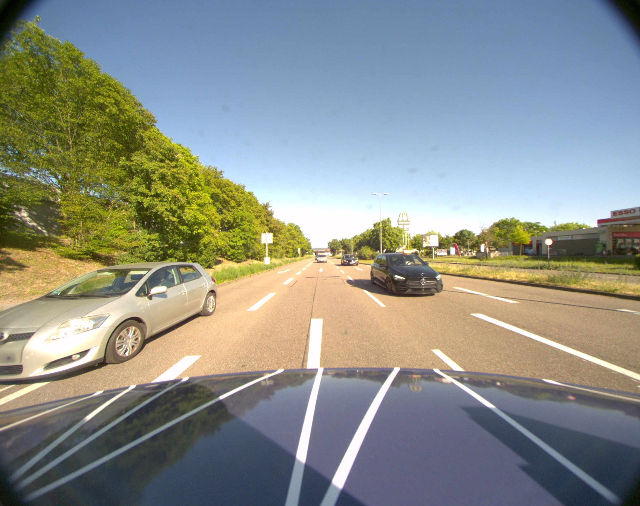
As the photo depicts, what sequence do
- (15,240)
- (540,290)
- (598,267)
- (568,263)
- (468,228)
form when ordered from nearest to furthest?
(540,290) → (15,240) → (598,267) → (568,263) → (468,228)

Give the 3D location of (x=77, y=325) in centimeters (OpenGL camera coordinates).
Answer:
(-329, -94, -304)

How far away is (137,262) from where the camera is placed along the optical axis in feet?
42.2

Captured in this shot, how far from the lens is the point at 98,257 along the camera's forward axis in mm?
13078

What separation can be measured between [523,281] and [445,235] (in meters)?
58.7

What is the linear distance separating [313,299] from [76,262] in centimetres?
1262

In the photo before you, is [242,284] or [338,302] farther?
[242,284]

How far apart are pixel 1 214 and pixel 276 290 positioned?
457 inches

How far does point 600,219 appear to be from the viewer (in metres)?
33.4

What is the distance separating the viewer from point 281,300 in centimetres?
836

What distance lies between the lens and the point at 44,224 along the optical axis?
92.6ft

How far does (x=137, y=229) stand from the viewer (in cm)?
1356

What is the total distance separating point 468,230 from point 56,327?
7361 centimetres

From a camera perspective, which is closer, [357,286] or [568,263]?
[357,286]

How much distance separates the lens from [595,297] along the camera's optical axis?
284 inches

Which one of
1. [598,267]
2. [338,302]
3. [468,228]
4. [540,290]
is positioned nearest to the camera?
[338,302]

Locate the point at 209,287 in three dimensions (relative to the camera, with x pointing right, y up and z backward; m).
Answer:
(-3.03, -0.85, -6.08)

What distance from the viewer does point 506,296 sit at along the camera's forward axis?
8007 millimetres

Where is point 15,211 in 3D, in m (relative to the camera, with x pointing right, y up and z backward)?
(-14.06, 2.02, -10.34)

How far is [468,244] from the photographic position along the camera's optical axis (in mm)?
63168

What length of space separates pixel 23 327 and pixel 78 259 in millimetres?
11466

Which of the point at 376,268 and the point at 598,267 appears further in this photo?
the point at 598,267

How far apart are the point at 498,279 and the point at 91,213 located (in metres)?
24.5
